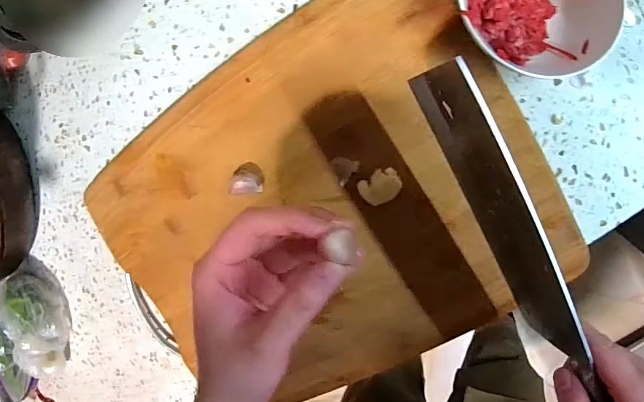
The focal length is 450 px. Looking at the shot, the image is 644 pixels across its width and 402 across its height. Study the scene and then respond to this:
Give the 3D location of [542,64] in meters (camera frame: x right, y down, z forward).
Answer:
(0.153, -0.099, 0.279)

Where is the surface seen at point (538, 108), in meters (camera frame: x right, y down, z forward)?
(0.165, -0.073, 0.313)

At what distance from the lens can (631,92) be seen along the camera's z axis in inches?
11.32

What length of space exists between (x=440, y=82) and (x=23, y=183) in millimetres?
462

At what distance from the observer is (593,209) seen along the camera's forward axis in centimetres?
31.7

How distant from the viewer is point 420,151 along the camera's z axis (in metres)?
0.327

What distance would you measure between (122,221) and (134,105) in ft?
0.368

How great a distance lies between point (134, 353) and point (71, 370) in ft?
0.502

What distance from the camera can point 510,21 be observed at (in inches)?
11.08

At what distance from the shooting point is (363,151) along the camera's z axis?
340 millimetres

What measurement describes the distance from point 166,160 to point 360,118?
17.9 cm

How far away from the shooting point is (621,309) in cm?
104.3

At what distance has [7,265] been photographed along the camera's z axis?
0.444 meters

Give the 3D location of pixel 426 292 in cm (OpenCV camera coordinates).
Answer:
(8.3, 7.4, 35.0)

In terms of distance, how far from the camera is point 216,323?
0.784 feet

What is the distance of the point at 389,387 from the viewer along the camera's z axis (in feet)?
2.469
